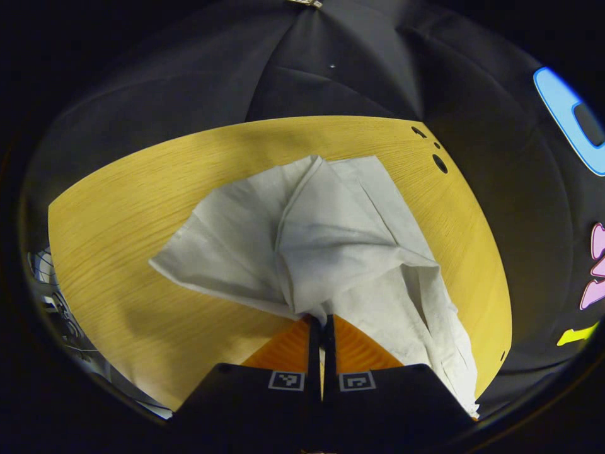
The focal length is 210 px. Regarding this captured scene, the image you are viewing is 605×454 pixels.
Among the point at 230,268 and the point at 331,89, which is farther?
the point at 331,89

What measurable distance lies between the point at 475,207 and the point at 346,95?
0.483m

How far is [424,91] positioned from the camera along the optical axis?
0.356 metres

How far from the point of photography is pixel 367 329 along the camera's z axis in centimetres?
15.0

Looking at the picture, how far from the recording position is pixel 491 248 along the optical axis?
354 mm

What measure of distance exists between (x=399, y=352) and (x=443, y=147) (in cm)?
59.5

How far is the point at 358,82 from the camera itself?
0.385 meters

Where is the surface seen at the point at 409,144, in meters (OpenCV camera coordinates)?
(0.223, -0.203, 0.352)

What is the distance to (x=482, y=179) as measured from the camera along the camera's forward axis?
359mm

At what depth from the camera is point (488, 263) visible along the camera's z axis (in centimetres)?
32.1

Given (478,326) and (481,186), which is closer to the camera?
(478,326)

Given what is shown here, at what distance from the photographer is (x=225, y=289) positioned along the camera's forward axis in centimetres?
13.2

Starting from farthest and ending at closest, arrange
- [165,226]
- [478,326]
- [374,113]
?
[374,113] > [478,326] > [165,226]

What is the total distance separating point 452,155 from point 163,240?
65.5 centimetres

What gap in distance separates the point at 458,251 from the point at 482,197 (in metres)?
0.284

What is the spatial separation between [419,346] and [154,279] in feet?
0.851

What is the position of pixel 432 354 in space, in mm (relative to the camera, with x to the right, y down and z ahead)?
(145, 168, 151)

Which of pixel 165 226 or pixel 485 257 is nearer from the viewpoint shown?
pixel 165 226

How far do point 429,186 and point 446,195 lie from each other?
0.207ft

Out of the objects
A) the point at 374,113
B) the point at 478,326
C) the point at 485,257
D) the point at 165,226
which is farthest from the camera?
the point at 374,113

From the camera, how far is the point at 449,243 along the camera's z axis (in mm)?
272

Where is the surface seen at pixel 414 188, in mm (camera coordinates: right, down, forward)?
(179, -71, 283)

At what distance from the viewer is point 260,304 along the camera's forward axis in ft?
0.443
